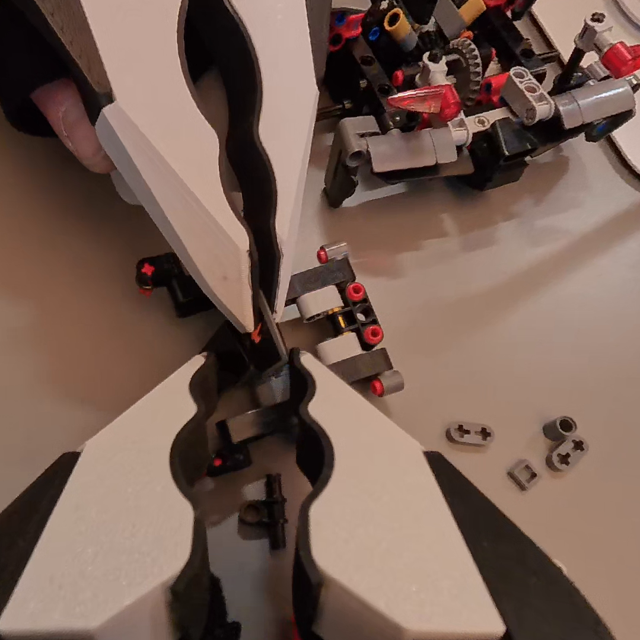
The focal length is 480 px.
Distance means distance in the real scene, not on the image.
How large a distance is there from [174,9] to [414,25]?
0.143 m

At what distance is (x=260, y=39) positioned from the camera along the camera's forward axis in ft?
0.442

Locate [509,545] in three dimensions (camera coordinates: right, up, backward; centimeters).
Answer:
(2.9, -3.6, -7.5)

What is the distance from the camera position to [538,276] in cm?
21.3

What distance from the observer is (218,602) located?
130mm

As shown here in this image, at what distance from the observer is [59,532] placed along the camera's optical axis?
0.216ft

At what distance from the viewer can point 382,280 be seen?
0.656 feet

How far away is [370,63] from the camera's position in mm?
220

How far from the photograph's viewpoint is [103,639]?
5.2 cm

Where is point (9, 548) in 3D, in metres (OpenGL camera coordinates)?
(-0.047, -0.035, -0.062)

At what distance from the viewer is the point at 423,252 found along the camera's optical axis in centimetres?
21.0

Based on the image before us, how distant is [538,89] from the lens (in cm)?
21.1

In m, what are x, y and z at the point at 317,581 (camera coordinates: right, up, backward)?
(-0.001, -0.039, -0.065)

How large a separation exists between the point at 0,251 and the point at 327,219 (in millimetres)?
130
